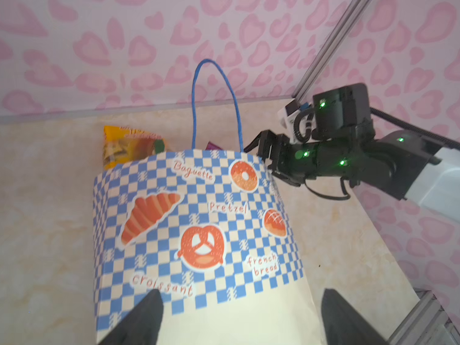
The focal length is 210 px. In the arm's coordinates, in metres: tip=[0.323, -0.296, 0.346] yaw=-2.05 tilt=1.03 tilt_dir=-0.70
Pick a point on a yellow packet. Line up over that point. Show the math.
Yellow packet: at (129, 144)
Where the gripper would land: (192, 308)
Error right in the image ~ -0.129 m
Error up in the image ~ 0.259 m
Image right, in the arm's axes = (cos(yaw), sin(yaw)) = (cos(-2.05), sin(-2.05)) = (-0.461, -0.887)
Image up, in the arm's axes = (-sin(yaw), cos(yaw)) = (0.887, -0.461)
Move = error right * image right + error up * image up = -0.129 * (-0.461, -0.887) + 0.259 * (0.887, -0.461) = (0.289, -0.005) m
Goal = tip + move = (0.323, -0.296) + (0.289, -0.005) = (0.612, -0.301) m
Length of the move = sqrt(0.289**2 + (-0.005)**2) = 0.289 m
Lined up already (within 0.02 m)? 0.289 >= 0.02, so no
